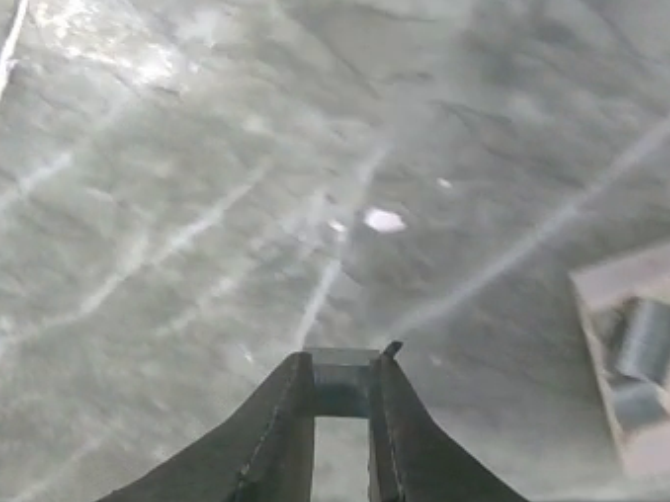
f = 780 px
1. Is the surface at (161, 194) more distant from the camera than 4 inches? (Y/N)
Y
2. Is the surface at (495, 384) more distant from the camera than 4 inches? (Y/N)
Y
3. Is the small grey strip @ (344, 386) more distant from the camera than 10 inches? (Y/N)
N
